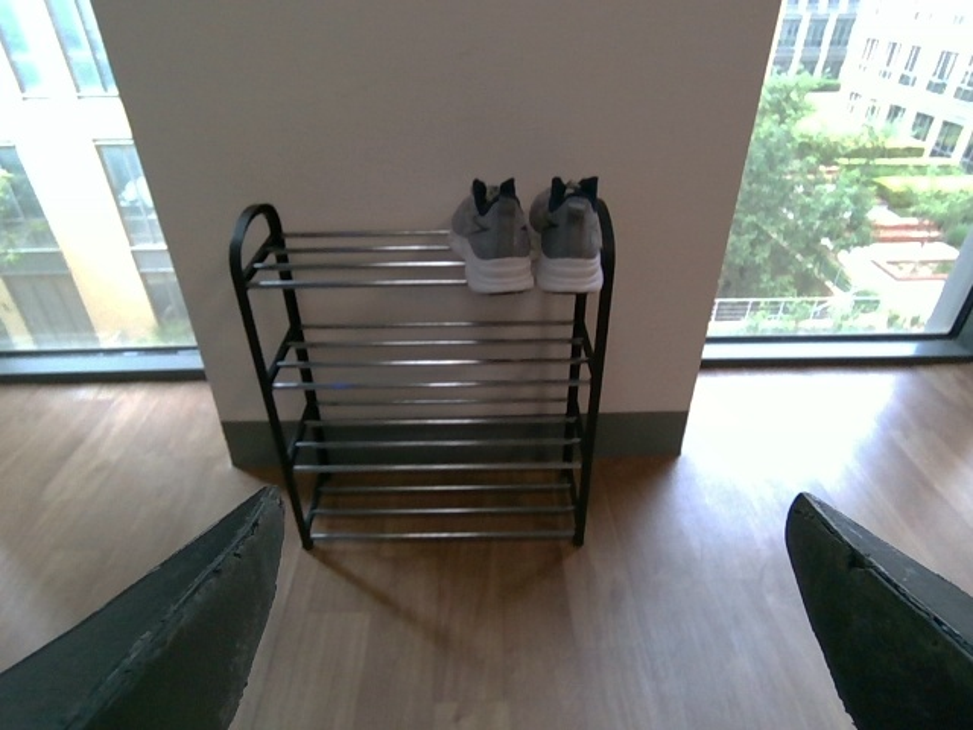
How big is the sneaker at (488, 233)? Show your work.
Actual span ≈ 14.0 cm
Edges: (484, 183), (494, 293)
Apparent span = √((494 - 484)² + (293 - 183)²) = 110 px
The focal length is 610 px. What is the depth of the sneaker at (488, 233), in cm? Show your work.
Distance from the camera = focal length · actual span / apparent span = 610 · 14.0 / 110 = 77.6 cm
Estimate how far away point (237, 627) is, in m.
0.083
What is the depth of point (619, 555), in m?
1.012
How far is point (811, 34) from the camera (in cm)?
112.6
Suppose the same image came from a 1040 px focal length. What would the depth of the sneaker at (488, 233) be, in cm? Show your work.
Distance from the camera = focal length · actual span / apparent span = 1040 · 14.0 / 110 = 132.4 cm
